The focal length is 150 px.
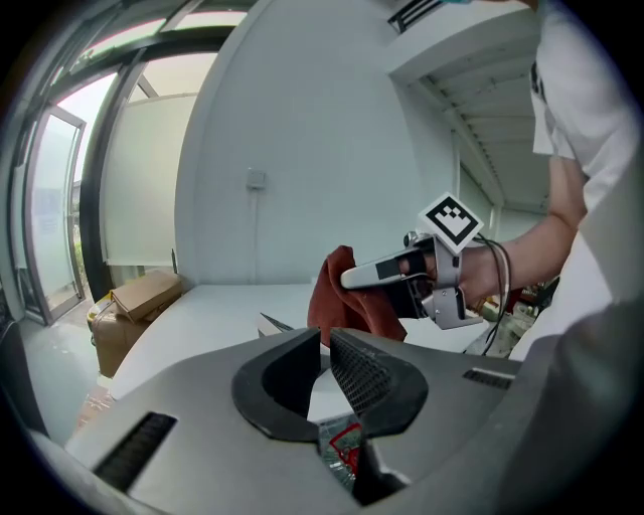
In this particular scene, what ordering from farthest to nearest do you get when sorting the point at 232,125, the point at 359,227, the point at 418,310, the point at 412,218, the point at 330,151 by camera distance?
the point at 412,218, the point at 359,227, the point at 330,151, the point at 232,125, the point at 418,310

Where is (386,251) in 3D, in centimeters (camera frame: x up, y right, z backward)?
(2.2, 42.4, -99.9)

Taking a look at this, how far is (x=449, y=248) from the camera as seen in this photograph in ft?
0.446

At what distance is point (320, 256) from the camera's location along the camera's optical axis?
81.6 cm

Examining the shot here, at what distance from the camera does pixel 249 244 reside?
66.8cm

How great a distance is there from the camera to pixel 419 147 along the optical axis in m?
0.993

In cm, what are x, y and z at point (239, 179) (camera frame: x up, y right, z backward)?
(33.9, -38.1, -58.6)

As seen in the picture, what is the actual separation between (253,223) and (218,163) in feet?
1.050

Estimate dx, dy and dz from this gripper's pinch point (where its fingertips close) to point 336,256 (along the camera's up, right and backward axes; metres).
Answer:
(0.051, 0.007, -0.093)

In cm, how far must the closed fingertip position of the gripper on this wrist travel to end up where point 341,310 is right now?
8.4

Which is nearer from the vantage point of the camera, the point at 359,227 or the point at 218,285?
the point at 218,285

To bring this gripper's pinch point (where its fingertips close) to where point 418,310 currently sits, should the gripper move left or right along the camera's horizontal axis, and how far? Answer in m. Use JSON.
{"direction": "right", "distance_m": 0.124}

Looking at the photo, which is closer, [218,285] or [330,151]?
[218,285]

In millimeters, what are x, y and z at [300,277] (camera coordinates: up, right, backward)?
(-117, -132, -795)

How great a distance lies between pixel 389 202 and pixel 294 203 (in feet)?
2.116

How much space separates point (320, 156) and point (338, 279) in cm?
74.4

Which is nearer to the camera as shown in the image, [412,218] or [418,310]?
[418,310]

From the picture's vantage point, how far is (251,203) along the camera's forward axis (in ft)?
2.071

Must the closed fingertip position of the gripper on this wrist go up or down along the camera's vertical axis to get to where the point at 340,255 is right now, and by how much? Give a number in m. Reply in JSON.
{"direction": "up", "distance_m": 0.052}

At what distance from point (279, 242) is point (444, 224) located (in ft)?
2.226

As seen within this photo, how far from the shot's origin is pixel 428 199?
1152 millimetres

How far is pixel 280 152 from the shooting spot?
0.625 metres

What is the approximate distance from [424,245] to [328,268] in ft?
0.403

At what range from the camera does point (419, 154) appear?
100.6 cm

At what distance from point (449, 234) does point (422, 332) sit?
41.1 centimetres

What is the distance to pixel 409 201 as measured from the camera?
1.035 m

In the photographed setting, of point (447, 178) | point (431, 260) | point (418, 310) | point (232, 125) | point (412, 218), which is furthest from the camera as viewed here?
point (447, 178)
